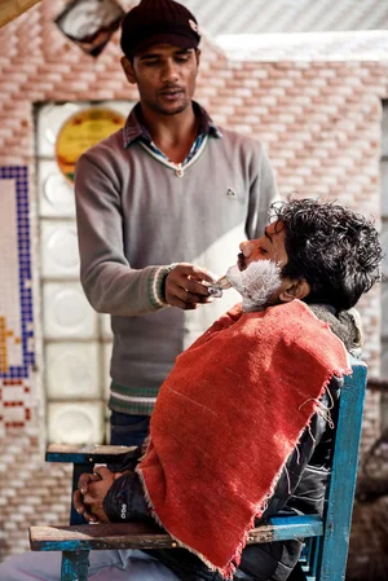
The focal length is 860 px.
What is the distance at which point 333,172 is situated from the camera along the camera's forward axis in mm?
3913

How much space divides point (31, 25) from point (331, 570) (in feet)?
9.22

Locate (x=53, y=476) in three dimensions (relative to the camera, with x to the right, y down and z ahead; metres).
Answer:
(-0.64, 0.85, 3.93)

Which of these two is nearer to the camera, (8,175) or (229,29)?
(8,175)

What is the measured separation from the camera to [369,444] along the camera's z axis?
4005mm

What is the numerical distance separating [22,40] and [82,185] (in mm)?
1411

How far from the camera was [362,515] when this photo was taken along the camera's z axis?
3917 mm

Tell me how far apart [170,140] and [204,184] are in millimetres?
192

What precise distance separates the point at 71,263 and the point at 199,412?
221cm

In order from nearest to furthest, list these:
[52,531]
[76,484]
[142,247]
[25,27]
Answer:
[52,531] < [76,484] < [142,247] < [25,27]

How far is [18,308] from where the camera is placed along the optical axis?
3.88m

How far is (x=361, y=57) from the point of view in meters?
3.92

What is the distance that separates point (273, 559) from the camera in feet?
6.23

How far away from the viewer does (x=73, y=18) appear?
12.5 ft

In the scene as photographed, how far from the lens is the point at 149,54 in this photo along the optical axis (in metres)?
2.64

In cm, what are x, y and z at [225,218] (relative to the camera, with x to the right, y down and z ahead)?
(10, -23, 274)

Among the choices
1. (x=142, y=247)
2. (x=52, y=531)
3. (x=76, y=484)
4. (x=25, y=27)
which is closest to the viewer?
(x=52, y=531)

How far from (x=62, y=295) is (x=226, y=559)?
2366 mm

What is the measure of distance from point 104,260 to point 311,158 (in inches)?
64.7

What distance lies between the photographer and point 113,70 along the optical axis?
3823mm

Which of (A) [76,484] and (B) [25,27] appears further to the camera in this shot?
(B) [25,27]

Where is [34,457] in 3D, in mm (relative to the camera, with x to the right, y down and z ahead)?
(-727, 759, 3925)

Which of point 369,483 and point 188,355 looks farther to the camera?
point 369,483
